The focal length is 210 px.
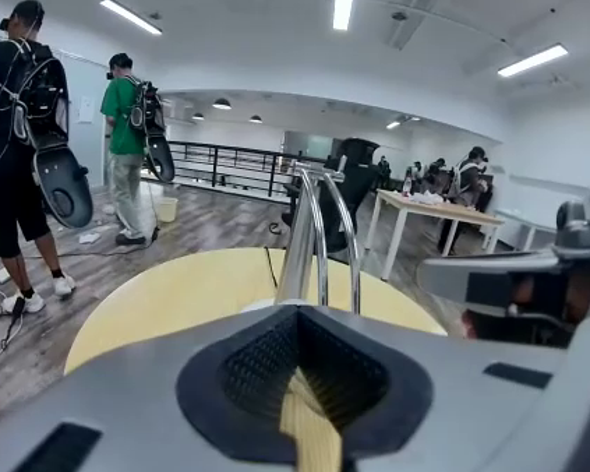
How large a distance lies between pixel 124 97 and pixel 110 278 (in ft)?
4.929

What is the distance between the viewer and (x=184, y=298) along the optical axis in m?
0.355

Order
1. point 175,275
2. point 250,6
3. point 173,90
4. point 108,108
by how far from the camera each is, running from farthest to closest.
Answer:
point 173,90 → point 250,6 → point 108,108 → point 175,275

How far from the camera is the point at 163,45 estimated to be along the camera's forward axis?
3.020 meters

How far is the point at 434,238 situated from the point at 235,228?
3294mm

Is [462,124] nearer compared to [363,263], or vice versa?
[363,263]

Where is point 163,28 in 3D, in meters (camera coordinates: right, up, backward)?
(-2.840, 4.243, -2.690)

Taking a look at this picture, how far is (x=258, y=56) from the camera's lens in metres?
3.034

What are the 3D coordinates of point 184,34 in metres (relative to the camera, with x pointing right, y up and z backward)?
(-2.389, 4.159, -2.900)

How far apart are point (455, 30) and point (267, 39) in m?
3.285

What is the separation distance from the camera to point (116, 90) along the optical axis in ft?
3.976

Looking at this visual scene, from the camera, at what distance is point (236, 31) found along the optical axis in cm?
281.5

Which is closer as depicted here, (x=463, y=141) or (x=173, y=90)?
(x=173, y=90)

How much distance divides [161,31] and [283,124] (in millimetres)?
3477

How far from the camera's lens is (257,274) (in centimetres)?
47.8

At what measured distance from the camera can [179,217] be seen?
2555 mm

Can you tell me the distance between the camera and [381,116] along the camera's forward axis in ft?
15.059

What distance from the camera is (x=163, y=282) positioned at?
0.377m

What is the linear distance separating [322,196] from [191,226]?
171.1 centimetres

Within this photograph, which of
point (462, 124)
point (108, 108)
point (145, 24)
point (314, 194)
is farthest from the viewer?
point (462, 124)

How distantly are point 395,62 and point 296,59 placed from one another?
6.031ft

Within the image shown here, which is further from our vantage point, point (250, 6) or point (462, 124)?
point (462, 124)

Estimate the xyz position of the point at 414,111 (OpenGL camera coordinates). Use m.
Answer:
(2.196, 2.180, -3.064)
